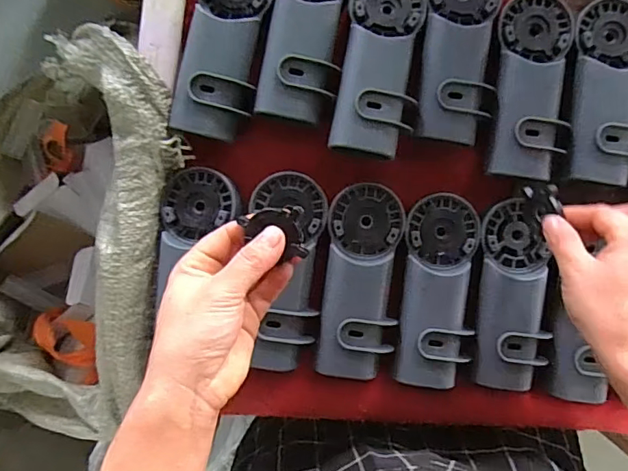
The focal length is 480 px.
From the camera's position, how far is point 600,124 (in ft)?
1.234

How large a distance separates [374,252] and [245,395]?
6.18 inches

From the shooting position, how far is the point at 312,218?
40.6cm

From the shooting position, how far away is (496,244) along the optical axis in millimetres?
407

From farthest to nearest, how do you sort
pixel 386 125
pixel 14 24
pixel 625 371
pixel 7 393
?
pixel 14 24 → pixel 7 393 → pixel 386 125 → pixel 625 371

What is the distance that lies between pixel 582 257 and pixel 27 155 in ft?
2.072

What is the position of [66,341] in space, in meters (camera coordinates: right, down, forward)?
(-0.289, 0.124, 0.596)

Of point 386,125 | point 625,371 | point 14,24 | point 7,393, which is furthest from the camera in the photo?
point 14,24

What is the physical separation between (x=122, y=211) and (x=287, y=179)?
13.8cm

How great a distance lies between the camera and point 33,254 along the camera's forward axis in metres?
0.650

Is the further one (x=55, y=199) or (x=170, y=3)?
(x=55, y=199)

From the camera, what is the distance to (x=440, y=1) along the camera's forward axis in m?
0.393

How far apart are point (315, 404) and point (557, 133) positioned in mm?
310

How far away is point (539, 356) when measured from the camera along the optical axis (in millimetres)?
406

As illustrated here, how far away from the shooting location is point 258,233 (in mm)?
315

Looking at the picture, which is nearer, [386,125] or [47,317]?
[386,125]

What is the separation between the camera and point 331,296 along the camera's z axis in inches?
15.84

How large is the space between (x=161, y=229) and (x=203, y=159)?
0.230ft

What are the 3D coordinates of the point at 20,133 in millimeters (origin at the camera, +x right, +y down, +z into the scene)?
(-357, -125, 610)

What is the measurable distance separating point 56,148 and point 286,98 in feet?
1.272

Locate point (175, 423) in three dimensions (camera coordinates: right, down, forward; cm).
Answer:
(-7.6, 10.3, 27.8)

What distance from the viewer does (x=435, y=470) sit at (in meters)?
0.365

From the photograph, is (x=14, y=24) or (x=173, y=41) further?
(x=14, y=24)
